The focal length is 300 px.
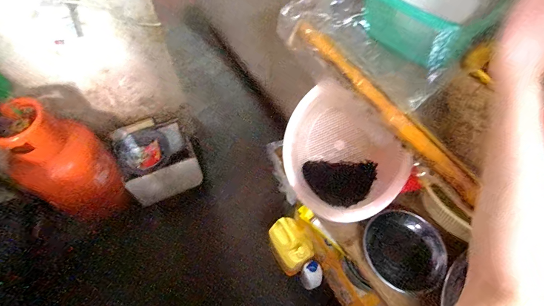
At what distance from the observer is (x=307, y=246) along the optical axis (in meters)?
1.200

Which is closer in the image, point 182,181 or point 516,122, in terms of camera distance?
point 516,122

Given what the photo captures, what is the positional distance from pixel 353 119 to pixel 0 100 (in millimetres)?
1146

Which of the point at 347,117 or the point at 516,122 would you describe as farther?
the point at 347,117

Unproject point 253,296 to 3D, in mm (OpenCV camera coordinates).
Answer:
(-86, 653, 1335)

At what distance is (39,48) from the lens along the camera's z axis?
3.099 ft

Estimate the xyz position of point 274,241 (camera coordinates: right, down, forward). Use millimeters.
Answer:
(9, 365, 1221)

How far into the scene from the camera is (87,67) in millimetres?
1086

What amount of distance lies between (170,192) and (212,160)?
1.111 feet

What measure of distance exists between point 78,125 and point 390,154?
1.211 m

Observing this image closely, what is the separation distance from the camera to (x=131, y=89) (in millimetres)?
1254

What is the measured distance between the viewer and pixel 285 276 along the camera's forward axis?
4.379ft

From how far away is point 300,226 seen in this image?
4.067 ft

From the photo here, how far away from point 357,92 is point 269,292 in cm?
112.8

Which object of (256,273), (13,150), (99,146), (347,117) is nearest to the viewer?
(347,117)

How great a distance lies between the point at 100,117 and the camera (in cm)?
128.3

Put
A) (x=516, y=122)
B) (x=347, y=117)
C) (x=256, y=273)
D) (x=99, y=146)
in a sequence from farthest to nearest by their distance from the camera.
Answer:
(x=256, y=273) > (x=99, y=146) > (x=347, y=117) > (x=516, y=122)

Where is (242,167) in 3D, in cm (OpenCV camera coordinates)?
(-17.3, 8.7, 174.1)

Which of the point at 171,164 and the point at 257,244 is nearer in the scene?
the point at 171,164

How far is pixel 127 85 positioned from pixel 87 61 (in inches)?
7.19

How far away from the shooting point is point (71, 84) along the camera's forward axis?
111.2 centimetres

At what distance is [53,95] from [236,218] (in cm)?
96.4

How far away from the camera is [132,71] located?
1.192m
